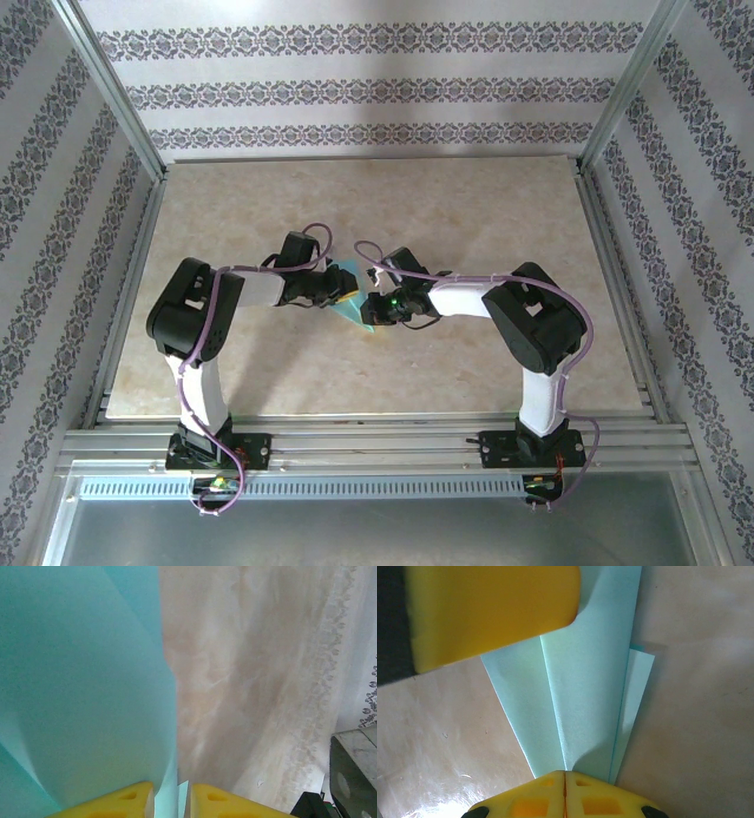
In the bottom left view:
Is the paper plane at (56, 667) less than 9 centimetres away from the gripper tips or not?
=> yep
